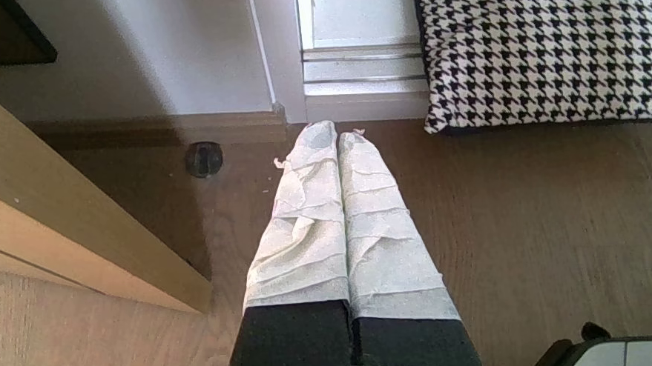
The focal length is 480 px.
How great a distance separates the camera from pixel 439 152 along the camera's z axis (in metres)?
0.77

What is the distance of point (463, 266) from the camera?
2.328 feet

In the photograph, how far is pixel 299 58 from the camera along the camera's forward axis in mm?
628

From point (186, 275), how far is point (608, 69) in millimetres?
580

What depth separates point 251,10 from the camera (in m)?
0.53

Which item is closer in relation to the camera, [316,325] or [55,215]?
[316,325]

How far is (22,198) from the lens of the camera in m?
0.27

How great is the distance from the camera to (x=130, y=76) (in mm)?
621

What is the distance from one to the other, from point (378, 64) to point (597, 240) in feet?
1.34

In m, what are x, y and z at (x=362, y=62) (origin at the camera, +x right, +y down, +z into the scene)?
(0.056, -0.190, 0.760)

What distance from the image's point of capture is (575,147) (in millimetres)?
776

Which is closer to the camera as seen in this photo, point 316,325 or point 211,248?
point 316,325

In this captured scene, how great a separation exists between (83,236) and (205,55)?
33.5cm

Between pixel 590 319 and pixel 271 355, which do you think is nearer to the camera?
pixel 271 355

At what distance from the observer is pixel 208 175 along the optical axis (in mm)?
752

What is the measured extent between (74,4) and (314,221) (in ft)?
1.70

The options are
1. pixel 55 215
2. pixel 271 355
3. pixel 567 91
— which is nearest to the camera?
pixel 271 355

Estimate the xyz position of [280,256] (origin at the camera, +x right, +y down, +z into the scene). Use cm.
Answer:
(-0.9, 1.4, 9.1)

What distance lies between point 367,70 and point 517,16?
0.22 meters

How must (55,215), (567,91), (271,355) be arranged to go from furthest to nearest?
(567,91), (55,215), (271,355)

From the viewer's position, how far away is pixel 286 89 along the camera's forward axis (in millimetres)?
689

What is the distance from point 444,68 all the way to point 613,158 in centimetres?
33.0

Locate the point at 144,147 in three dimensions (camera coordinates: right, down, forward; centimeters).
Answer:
(-29.5, -5.8, 76.0)
